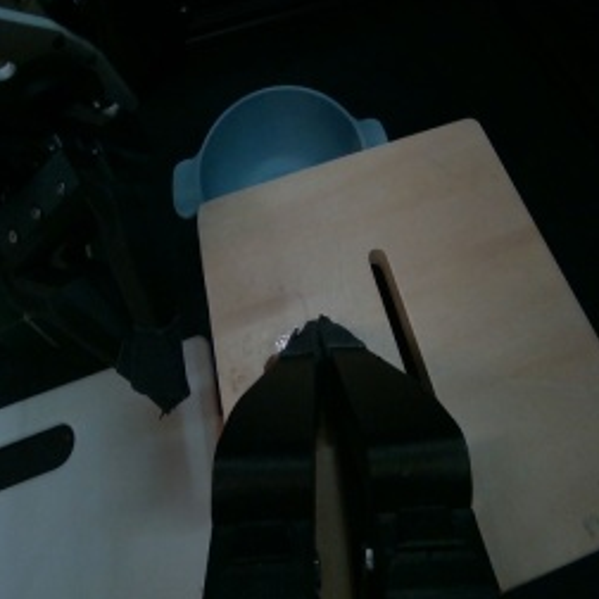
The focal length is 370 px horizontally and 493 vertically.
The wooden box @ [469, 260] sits 0.159 m from the camera.
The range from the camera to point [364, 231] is 0.167 m.
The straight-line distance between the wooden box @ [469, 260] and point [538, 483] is 0.069 m.
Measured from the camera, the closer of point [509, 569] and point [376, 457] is point [376, 457].
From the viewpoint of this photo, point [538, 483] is 0.128 m away.
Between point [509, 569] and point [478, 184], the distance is 0.120 m.
